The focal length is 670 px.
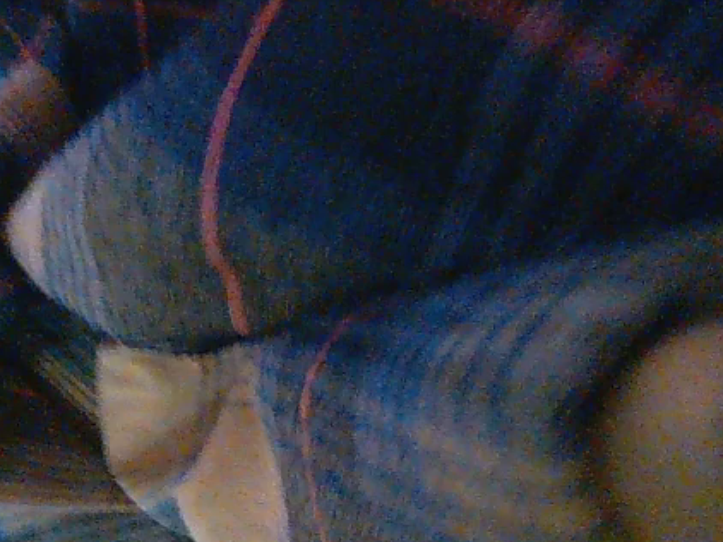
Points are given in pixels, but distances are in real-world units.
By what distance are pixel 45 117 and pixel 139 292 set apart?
64mm

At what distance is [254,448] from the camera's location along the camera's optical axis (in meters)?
0.09

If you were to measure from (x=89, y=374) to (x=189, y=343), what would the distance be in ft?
0.16

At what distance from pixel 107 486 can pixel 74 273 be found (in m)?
0.06

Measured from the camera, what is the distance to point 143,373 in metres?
0.12

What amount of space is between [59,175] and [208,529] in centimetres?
5.7

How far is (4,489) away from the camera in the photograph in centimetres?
12.5

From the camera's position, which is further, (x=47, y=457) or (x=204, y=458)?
(x=47, y=457)

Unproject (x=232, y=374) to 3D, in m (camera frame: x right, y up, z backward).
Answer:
(-0.019, -0.015, -0.095)

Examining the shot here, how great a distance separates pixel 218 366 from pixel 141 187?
3.0cm

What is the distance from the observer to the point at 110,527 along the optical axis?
132mm

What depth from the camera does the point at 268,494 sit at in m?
0.09

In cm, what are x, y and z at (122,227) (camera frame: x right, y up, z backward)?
(-3.3, 0.6, -8.9)

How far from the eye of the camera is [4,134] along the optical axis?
0.13 m

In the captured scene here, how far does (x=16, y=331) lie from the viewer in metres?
0.12

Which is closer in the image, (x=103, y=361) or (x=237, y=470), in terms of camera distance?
(x=237, y=470)

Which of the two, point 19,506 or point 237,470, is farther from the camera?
point 19,506

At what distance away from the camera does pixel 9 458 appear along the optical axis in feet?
0.42

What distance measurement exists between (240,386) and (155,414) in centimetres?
3.1

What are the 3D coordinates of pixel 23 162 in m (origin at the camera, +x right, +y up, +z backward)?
(-0.066, 0.022, -0.126)

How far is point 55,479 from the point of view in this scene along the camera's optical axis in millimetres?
130
